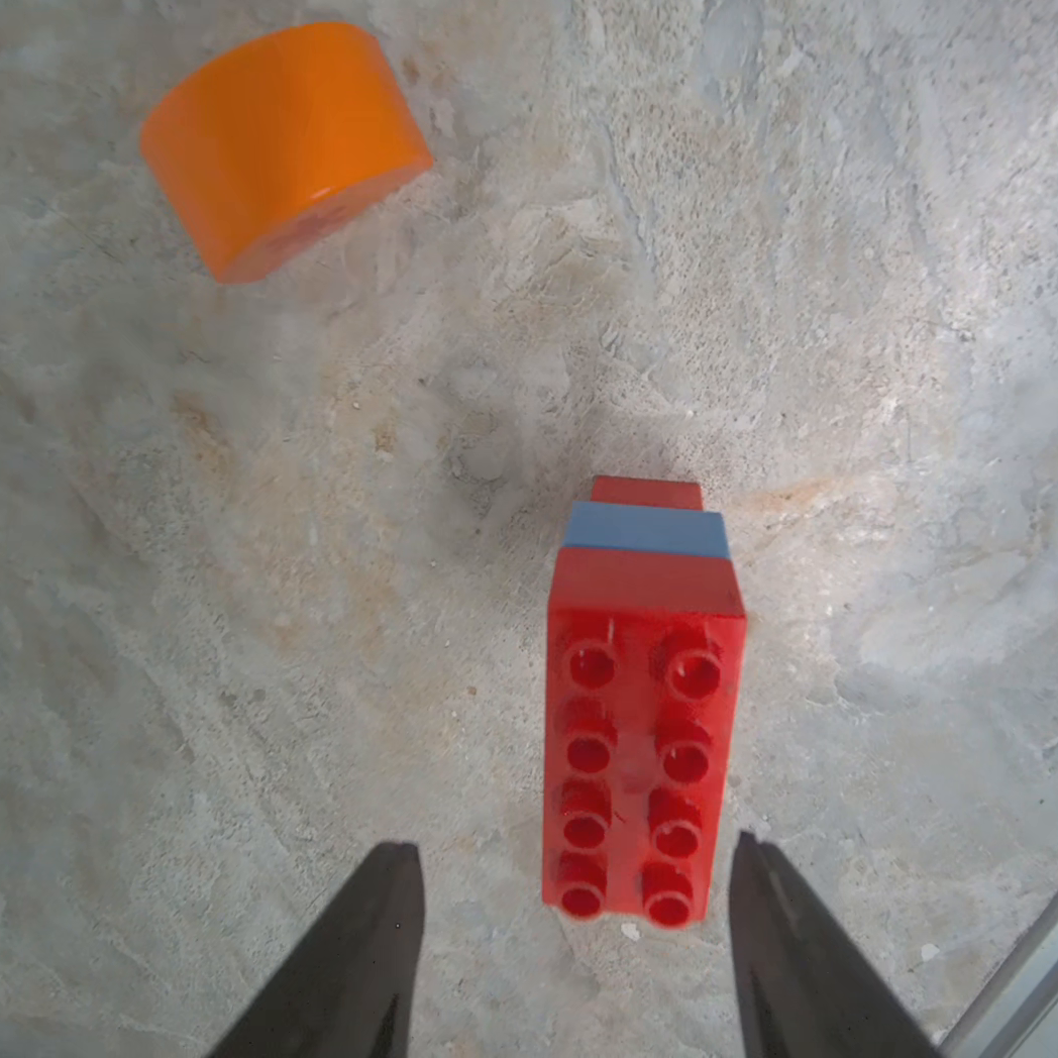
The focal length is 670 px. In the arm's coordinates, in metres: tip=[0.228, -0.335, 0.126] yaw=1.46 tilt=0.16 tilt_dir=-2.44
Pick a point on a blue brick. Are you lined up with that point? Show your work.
Blue brick: at (608, 525)
Spot straight below the gripper: (593, 763)
Error right in the image ≈ 0.000 m
Error up in the image ≈ 0.027 m
Image right, in the arm's axes = (cos(yaw), sin(yaw)) = (cos(1.46), sin(1.46)) = (0.111, 0.994)
Image up, in the arm's axes = (-sin(yaw), cos(yaw)) = (-0.994, 0.111)
Move = error right × image right + error up × image up = 0.000 × (0.111, 0.994) + 0.027 × (-0.994, 0.111) = (-0.027, 0.003) m
Target = tip + move = (0.228, -0.335) + (-0.027, 0.003) = (0.201, -0.332) m
Length of the move = √((-0.027)² + 0.003²) = 0.027 m
Lined up (within 0.02 m)? 0.027 ≥ 0.02, so no
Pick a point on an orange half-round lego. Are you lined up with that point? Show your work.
Orange half-round lego: at (285, 138)
Spot straight below the gripper: (593, 763)
Error right in the image ≈ -0.072 m
Error up in the image ≈ 0.096 m
Image right, in the arm's axes = (cos(yaw), sin(yaw)) = (cos(1.46), sin(1.46)) = (0.111, 0.994)
Image up, in the arm's axes = (-sin(yaw), cos(yaw)) = (-0.994, 0.111)
Move = error right × image right + error up × image up = -0.072 × (0.111, 0.994) + 0.096 × (-0.994, 0.111) = (-0.103, -0.061) m
Target = tip + move = (0.228, -0.335) + (-0.103, -0.061) = (0.125, -0.396) m
Length of the move = √((-0.103)² + (-0.061)²) = 0.120 m
Lined up (within 0.02 m)? 0.120 ≥ 0.02, so no
